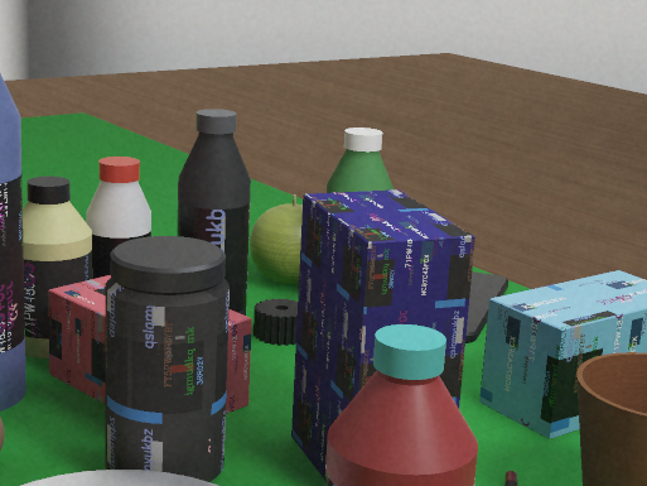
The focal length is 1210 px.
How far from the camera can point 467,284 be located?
2.152 feet

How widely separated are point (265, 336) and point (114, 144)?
684 mm

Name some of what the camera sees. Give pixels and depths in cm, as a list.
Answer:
- box (568, 336): 76.0 cm
- bottle (217, 197): 89.0 cm

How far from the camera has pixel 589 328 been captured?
771 millimetres

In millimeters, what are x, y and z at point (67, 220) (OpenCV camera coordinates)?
(-180, -16, 848)

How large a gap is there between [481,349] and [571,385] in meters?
0.15

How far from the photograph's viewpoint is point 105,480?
65.5 centimetres

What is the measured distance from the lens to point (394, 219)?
2.204ft

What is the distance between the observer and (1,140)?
0.73 metres

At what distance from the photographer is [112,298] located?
654 millimetres

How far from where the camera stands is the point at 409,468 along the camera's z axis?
49.3cm

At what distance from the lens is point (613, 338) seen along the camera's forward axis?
2.589ft

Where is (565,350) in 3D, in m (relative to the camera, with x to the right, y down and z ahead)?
(0.153, 0.068, 0.762)
